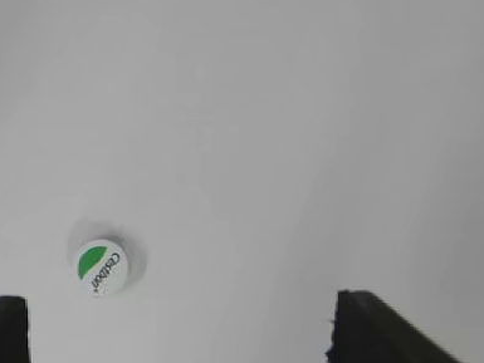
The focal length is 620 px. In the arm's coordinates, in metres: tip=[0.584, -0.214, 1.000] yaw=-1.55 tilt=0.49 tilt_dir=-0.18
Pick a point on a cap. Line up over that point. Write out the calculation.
Cap: pixel (102, 268)
Going straight down, the gripper lands at: (136, 279)
Error right in the picture: about -0.019 m
Error up in the picture: about 0.006 m
Picture right, in the arm's axes = (cos(yaw), sin(yaw)) = (cos(-1.55), sin(-1.55)) = (0.021, -1.000)
Picture up, in the arm's axes = (-sin(yaw), cos(yaw)) = (1.000, 0.021)
Move = error right * picture right + error up * picture up = -0.019 * (0.021, -1.000) + 0.006 * (1.000, 0.021) = (0.006, 0.019) m
New position = tip + move = (0.584, -0.214) + (0.006, 0.019) = (0.590, -0.195) m
Length of the move = sqrt(0.006^2 + 0.019^2) = 0.01992 m
Already lined up (within 0.02 m)? 0.01992 < 0.02, so yes
